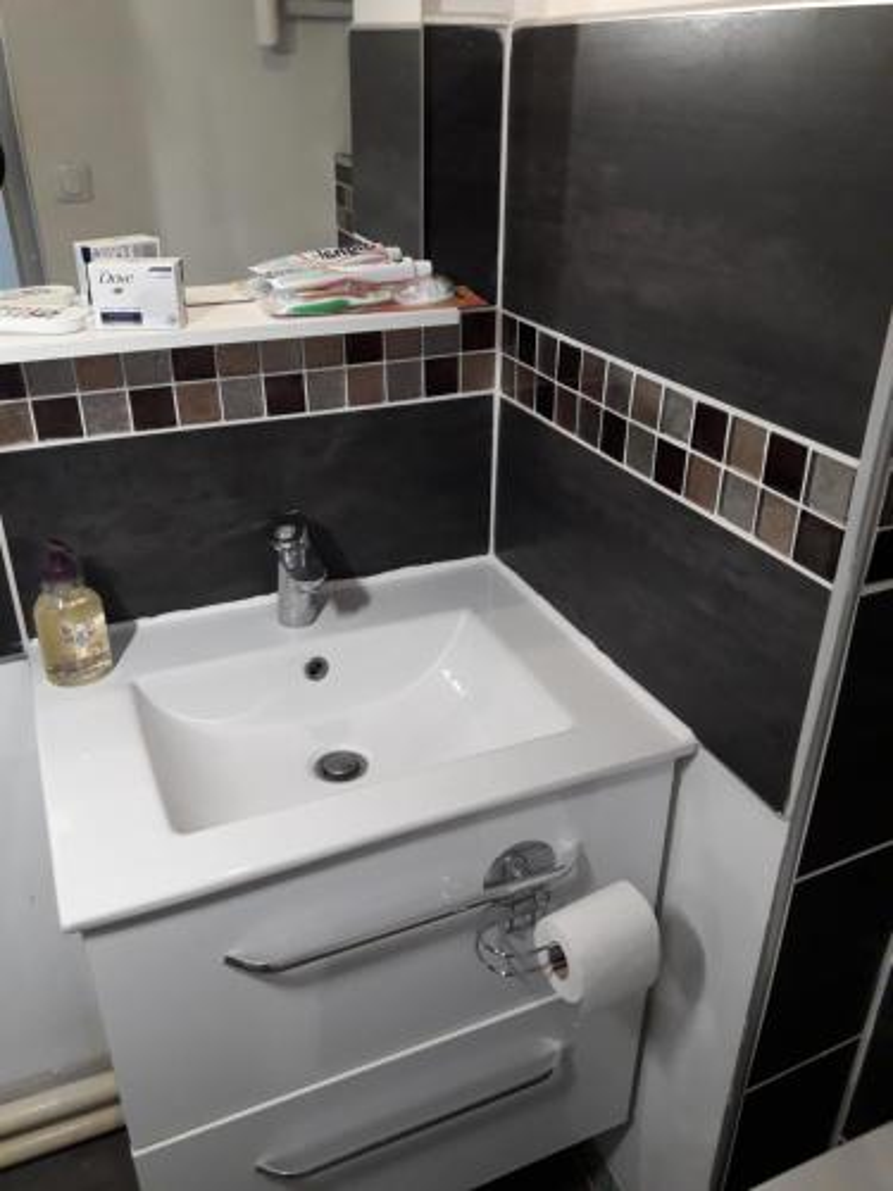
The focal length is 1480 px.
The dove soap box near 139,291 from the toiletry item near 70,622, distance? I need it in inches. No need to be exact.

13 inches

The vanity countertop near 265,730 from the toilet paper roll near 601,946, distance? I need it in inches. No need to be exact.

17 inches

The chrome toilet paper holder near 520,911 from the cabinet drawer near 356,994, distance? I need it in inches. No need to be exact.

7 inches

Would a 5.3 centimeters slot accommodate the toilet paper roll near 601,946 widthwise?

no

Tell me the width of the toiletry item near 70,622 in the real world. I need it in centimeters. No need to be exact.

7 centimeters

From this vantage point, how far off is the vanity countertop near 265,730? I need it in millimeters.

1560 millimeters

